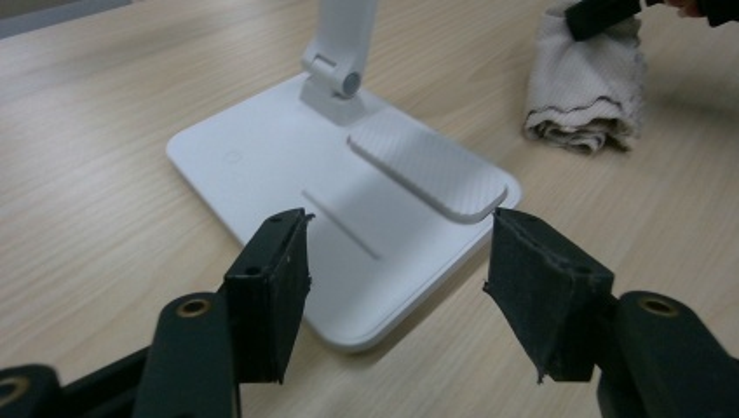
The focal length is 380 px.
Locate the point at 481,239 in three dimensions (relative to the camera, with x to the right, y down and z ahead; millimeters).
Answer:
(50, 13, 170)

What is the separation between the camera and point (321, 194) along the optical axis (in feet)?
0.62

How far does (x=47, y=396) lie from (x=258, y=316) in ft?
0.10

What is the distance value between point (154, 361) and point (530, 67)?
13.00 inches

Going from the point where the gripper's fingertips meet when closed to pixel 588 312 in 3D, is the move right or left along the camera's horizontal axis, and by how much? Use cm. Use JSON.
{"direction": "right", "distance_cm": 3.1}

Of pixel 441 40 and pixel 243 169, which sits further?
pixel 441 40

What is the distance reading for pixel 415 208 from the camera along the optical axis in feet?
0.59

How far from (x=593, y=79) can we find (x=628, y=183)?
0.07 m

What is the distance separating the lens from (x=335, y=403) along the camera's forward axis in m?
0.14

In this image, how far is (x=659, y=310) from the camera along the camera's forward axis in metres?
0.07

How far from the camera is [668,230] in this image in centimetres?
19.3

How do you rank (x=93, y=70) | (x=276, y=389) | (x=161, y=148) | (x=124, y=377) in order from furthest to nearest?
1. (x=93, y=70)
2. (x=161, y=148)
3. (x=276, y=389)
4. (x=124, y=377)

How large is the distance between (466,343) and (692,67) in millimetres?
323

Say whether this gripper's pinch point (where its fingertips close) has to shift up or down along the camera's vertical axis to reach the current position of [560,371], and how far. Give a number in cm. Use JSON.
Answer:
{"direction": "down", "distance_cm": 2.4}

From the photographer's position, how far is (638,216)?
7.87 inches

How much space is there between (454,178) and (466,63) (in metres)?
0.17

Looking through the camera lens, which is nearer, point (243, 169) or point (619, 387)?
point (619, 387)

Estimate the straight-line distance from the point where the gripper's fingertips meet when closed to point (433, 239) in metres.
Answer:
0.06

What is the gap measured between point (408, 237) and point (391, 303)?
0.03m

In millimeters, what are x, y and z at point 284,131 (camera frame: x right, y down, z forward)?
(-49, -46, 221)

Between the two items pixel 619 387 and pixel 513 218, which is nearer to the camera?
pixel 619 387

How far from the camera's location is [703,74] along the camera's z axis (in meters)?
0.30

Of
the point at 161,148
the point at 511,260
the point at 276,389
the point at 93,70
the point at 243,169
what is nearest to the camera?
the point at 511,260

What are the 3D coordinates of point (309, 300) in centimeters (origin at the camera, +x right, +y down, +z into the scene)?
(-2.4, 3.6, 15.1)

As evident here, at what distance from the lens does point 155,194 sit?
20.8cm

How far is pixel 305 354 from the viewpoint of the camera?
0.493ft

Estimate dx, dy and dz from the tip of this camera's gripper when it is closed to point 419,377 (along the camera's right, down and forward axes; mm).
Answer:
(10, 57, 31)
